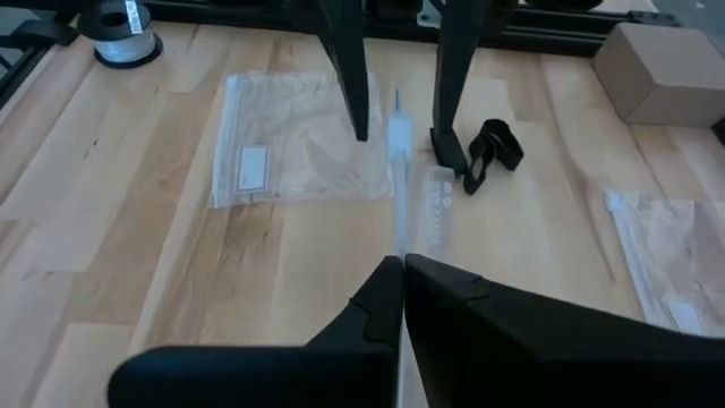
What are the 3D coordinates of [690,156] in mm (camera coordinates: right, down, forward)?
(339, -50, 378)

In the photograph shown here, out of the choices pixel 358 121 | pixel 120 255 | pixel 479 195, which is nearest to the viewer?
pixel 358 121

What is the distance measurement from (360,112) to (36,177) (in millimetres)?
322

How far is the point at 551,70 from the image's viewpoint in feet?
1.44

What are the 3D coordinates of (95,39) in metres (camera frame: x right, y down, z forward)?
(-0.264, -0.163, 0.356)

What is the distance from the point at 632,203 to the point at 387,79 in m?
0.27

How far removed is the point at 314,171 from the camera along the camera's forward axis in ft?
1.07

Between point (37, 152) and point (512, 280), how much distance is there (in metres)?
0.41

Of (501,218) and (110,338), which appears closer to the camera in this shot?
(110,338)

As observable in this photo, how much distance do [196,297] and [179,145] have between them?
0.15 metres

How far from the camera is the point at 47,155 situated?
31.3 centimetres

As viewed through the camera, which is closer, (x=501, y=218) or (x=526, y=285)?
(x=526, y=285)

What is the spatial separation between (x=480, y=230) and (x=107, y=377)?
286mm

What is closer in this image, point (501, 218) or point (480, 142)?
point (501, 218)

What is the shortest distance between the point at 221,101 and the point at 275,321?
0.749 feet

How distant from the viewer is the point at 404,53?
16.96 inches

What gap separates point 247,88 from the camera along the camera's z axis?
37.6 centimetres

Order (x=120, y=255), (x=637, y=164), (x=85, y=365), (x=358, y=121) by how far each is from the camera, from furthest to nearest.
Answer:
(x=637, y=164) → (x=120, y=255) → (x=85, y=365) → (x=358, y=121)

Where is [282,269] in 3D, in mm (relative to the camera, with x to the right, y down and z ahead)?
(-61, 48, 276)

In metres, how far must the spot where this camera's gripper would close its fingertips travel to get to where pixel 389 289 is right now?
0.03

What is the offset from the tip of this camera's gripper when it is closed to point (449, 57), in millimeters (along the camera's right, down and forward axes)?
(18, -69, 16)

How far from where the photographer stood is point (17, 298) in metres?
0.25

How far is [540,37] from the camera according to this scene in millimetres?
444

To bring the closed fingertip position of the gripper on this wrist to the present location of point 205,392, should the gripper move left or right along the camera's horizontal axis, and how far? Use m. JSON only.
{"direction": "left", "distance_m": 0.027}

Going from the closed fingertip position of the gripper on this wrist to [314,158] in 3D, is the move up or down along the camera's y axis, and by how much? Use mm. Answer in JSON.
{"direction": "up", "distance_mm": 61}

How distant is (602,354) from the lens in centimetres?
4.2

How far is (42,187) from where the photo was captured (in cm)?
29.6
